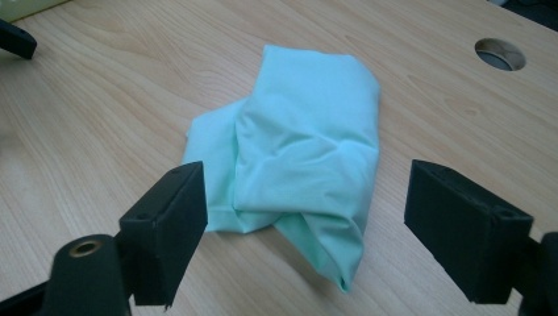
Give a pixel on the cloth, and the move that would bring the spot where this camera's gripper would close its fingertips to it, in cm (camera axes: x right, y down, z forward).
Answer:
(303, 152), offset (0.6, -1.0, 5.8)

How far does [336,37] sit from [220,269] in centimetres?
24.4

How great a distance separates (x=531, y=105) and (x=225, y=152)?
10.90 inches

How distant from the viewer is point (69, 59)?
0.255 metres

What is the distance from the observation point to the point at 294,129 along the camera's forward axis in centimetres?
17.8

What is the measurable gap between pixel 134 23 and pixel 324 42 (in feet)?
0.630

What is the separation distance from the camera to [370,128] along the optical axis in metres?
0.193

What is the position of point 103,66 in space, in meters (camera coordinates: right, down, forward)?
(-0.156, -0.081, 0.253)

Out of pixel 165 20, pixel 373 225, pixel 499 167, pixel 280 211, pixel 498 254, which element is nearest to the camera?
pixel 498 254

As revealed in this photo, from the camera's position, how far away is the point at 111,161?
20.5 centimetres

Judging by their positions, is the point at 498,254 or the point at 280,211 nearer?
the point at 498,254

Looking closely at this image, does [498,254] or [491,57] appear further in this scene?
[491,57]

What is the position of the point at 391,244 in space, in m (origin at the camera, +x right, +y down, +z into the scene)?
(0.073, 0.056, 0.184)

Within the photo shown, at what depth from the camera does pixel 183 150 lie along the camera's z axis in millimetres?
213

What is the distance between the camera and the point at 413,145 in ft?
0.746

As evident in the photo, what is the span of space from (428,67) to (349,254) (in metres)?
0.216

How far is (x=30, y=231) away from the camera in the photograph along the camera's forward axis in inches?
6.98

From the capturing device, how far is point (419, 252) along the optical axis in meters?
0.182
